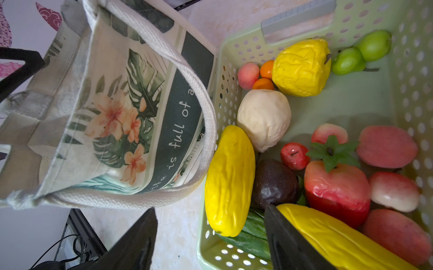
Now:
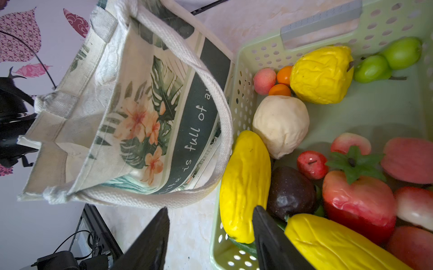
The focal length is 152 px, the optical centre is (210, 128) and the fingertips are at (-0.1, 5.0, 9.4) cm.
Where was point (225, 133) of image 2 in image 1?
[209, 129]
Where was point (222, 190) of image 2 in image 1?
[206, 185]
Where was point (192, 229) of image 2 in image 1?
[182, 227]
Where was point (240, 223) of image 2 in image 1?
[224, 217]
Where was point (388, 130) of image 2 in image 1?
[363, 119]
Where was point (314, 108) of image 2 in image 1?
[295, 101]
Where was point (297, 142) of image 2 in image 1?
[280, 135]
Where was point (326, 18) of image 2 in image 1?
[303, 11]
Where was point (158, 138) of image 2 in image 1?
[139, 136]
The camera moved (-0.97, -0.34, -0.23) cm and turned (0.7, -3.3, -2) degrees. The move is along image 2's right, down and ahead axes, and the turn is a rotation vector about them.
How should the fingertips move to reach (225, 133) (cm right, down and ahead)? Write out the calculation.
Match in image 1: (209, 129)
Lens distortion: small
With the camera's turn undone = (209, 129) rotated by (-0.7, 3.3, 2) degrees = (218, 131)
Shift in x = 218 - 225 = -7 px, too small to triangulate
Depth by eye ≈ 18.8 cm
Right of the camera = (x - centre x) * depth / focal length = (225 - 210) * 18.8 / 152 = 1.9 cm
Down from the camera = (y - centre y) * depth / focal length = (133 - 128) * 18.8 / 152 = 0.6 cm
Offset = (right, down, depth) - fingertips = (1.9, 0.6, 18.8) - (-0.1, 5.0, 9.4) = (2.0, -4.4, 9.4) cm
Would closing now pinch that exact spot? no
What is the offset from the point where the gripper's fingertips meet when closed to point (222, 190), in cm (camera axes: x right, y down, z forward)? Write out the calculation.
Match in image 1: (206, 185)
Lens distortion: small
With the camera's turn undone = (206, 185) rotated by (-0.7, 3.3, 2) degrees = (213, 187)
Shift in x = 213 - 222 = -9 px, too small to triangulate
Depth by eye ≈ 17.3 cm
Right of the camera ≈ 1.3 cm
Down from the camera ≈ 6.6 cm
Offset = (right, down, depth) - fingertips = (1.3, 6.6, 17.3) - (-0.1, 5.0, 9.4) = (1.4, 1.6, 7.9) cm
Would closing now pinch that exact spot? no
